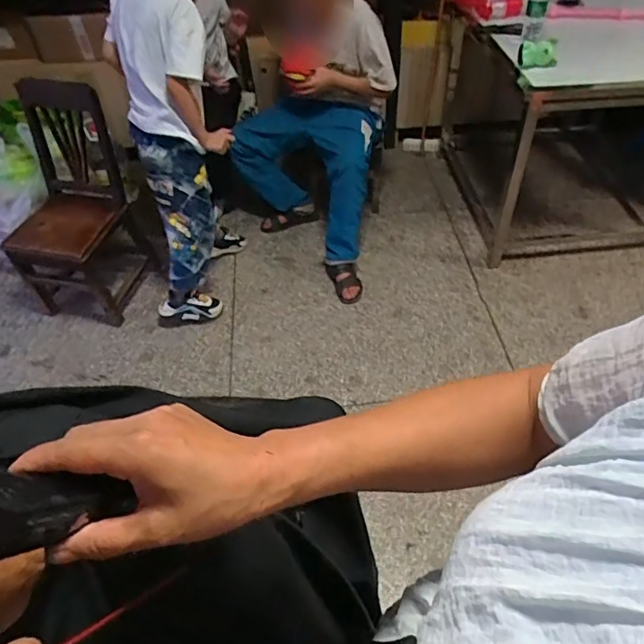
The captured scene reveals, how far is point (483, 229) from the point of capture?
2.13 m

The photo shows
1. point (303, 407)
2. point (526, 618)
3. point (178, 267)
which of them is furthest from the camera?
point (178, 267)

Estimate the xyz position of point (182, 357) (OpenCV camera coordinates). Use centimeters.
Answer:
(-44.4, 11.4, 171.9)

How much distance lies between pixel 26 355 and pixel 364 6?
1518mm

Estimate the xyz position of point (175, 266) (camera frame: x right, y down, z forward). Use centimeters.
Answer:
(-46.5, -17.6, 171.4)

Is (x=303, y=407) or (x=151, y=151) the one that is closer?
(x=303, y=407)

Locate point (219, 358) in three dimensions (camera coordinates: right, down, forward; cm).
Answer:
(-32.9, 11.8, 172.5)

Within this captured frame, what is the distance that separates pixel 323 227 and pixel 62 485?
1.91m

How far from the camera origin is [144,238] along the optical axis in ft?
6.25

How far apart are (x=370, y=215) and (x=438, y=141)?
0.69 meters

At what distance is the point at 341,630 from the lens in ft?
1.64

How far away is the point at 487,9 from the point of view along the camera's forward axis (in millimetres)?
1911

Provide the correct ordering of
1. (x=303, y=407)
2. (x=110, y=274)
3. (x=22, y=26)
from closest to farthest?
1. (x=303, y=407)
2. (x=110, y=274)
3. (x=22, y=26)

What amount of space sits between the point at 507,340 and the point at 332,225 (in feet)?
2.34

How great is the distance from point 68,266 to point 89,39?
107.9cm

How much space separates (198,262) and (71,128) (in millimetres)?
578

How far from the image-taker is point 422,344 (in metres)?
1.74

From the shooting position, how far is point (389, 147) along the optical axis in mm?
2440

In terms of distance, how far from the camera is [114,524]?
283mm

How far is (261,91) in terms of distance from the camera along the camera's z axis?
219.0 centimetres

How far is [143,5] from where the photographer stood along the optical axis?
1342 millimetres

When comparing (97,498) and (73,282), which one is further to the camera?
(73,282)

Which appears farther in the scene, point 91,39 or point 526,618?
point 91,39
